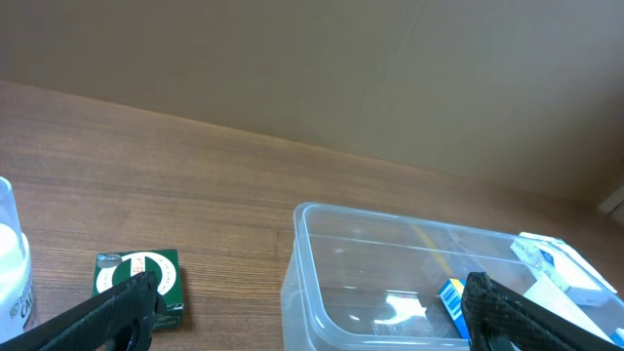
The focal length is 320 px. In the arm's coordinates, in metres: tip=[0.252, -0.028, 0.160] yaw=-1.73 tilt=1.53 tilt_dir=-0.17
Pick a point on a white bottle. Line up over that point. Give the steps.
White bottle: at (18, 308)
Going straight down, the gripper lands: below the image
Gap right in the image ~ -0.120 m
Gap up in the image ~ 0.036 m
Image right, in the arm's axes = (cos(yaw), sin(yaw)) = (cos(-1.73), sin(-1.73)) = (-0.159, -0.987)
Image up, in the arm's axes = (-sin(yaw), cos(yaw)) = (0.987, -0.159)
Move = gap right * image right + gap up * image up = -0.120 * (-0.159, -0.987) + 0.036 * (0.987, -0.159) = (0.055, 0.113) m
New position = tip + move = (0.252, -0.028) + (0.055, 0.113) = (0.307, 0.085) m
Distance to move = sqrt(0.055**2 + 0.113**2) = 0.126 m
Lined up already (within 0.02 m)? 0.126 >= 0.02, so no
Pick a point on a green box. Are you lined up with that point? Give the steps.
Green box: at (157, 261)
Going straight down, the gripper lands: below the image
Gap right in the image ~ -0.090 m
Gap up in the image ~ 0.130 m
Image right, in the arm's axes = (cos(yaw), sin(yaw)) = (cos(-1.73), sin(-1.73)) = (-0.159, -0.987)
Image up, in the arm's axes = (-sin(yaw), cos(yaw)) = (0.987, -0.159)
Move = gap right * image right + gap up * image up = -0.090 * (-0.159, -0.987) + 0.130 * (0.987, -0.159) = (0.143, 0.068) m
New position = tip + move = (0.252, -0.028) + (0.143, 0.068) = (0.395, 0.040) m
Distance to move = sqrt(0.143**2 + 0.068**2) = 0.158 m
Lined up (within 0.02 m)? 0.158 >= 0.02, so no
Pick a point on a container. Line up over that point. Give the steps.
Container: at (375, 261)
Going straight down, the gripper lands: below the image
Gap right in the image ~ 0.112 m
Gap up in the image ~ 0.179 m
Image right, in the arm's axes = (cos(yaw), sin(yaw)) = (cos(-1.73), sin(-1.73)) = (-0.159, -0.987)
Image up, in the arm's axes = (-sin(yaw), cos(yaw)) = (0.987, -0.159)
Move = gap right * image right + gap up * image up = 0.112 * (-0.159, -0.987) + 0.179 * (0.987, -0.159) = (0.159, -0.139) m
New position = tip + move = (0.252, -0.028) + (0.159, -0.139) = (0.411, -0.167) m
Distance to move = sqrt(0.159**2 + (-0.139)**2) = 0.211 m
Lined up already (within 0.02 m)? 0.211 >= 0.02, so no
